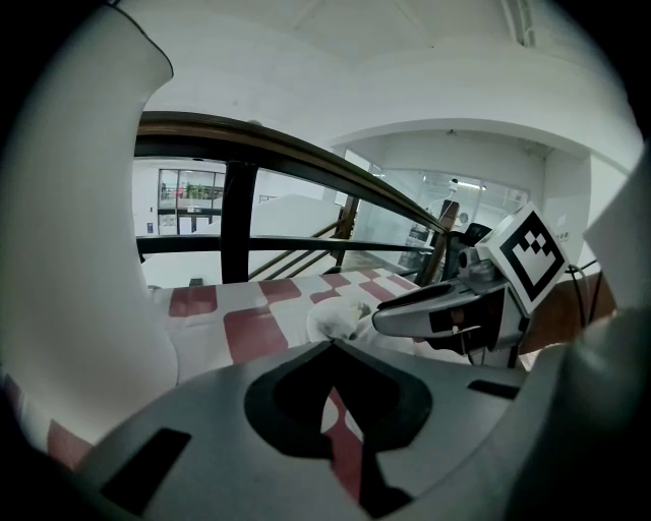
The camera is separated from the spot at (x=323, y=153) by 0.308 m.
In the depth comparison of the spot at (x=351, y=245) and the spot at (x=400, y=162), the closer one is the spot at (x=351, y=245).
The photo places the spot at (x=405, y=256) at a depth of 3.500 m.
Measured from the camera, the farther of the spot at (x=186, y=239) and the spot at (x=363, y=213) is the spot at (x=363, y=213).
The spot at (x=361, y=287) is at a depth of 0.346 m.
